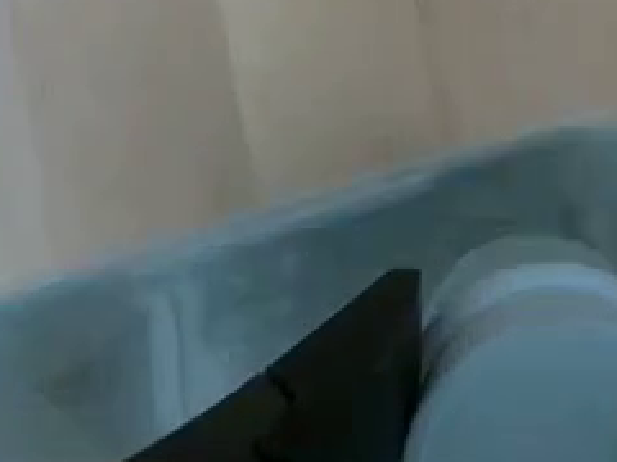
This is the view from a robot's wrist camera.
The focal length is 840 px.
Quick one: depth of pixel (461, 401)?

~80 mm

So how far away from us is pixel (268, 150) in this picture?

~216 mm

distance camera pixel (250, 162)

~216 mm

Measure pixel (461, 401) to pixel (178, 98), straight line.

~154 mm

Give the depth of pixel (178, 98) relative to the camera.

~218 mm

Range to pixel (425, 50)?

~210 mm

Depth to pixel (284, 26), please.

~214 mm

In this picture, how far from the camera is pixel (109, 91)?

~220 mm

